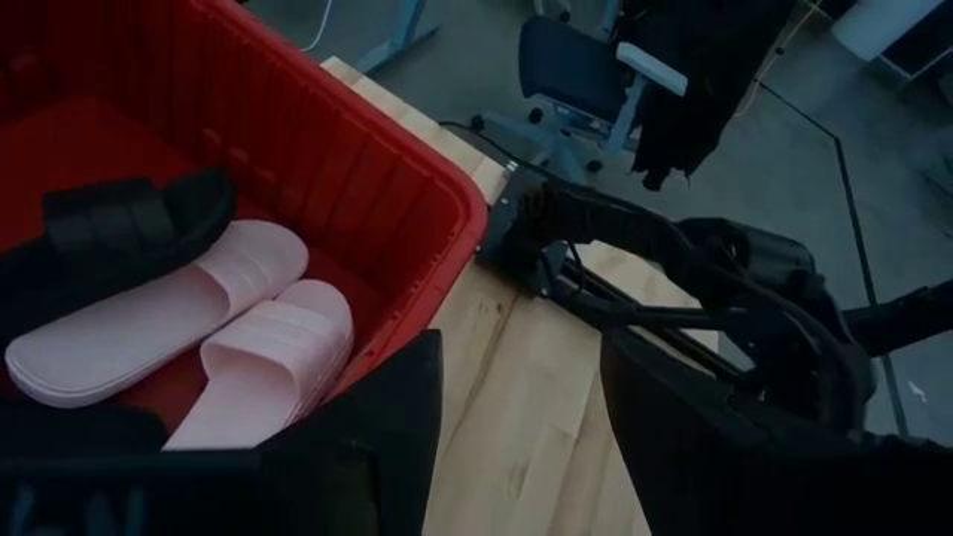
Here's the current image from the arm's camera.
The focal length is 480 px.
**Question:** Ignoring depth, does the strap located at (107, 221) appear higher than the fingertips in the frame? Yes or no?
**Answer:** Yes.

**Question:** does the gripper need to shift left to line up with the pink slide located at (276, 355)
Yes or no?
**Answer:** Yes

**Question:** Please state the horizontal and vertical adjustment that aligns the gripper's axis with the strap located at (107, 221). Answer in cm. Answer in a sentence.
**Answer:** The sideways and vertical offset from the gripper's axis to the strap located at (107, 221) is 27.8 centimeters left and 2.7 centimeters down.

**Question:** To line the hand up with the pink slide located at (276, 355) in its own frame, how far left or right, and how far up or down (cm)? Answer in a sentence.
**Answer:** In gripper coordinates, pointing the fingers straight at the pink slide located at (276, 355) calls for a shift of 17.3 centimeters left and 13.6 centimeters down.

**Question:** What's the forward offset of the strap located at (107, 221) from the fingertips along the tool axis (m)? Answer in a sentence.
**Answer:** Only counting the approach direction, the strap located at (107, 221) is forward of the fingertip plane by 0.237 meters.

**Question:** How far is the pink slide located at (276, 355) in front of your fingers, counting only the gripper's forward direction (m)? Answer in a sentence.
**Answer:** In the pointing direction, the distance still to close between the jaws and the pink slide located at (276, 355) is 0.239 meters.

